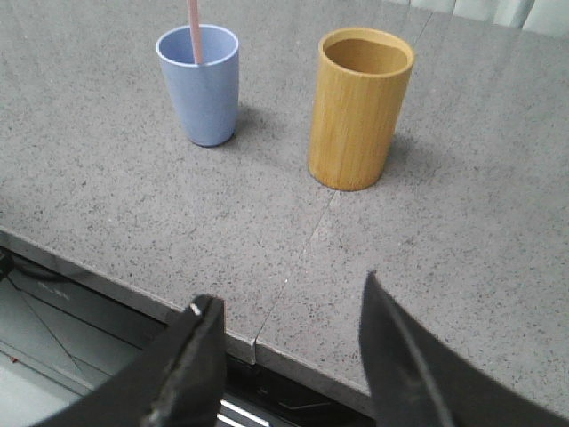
how much to nudge the hand left or right for the blue cup near (204, 102)
No need to be exact. Say it as you would aloud.
Answer: left eight centimetres
Are you pointing at the bamboo cylinder near (194, 30) closely enough that the miss is under 5 centimetres?
Answer: no
How much more must the gripper move forward for its fingers to be level with the bamboo cylinder near (194, 30)? No need to be exact. Say it as you would aloud.
Answer: thirty-one centimetres
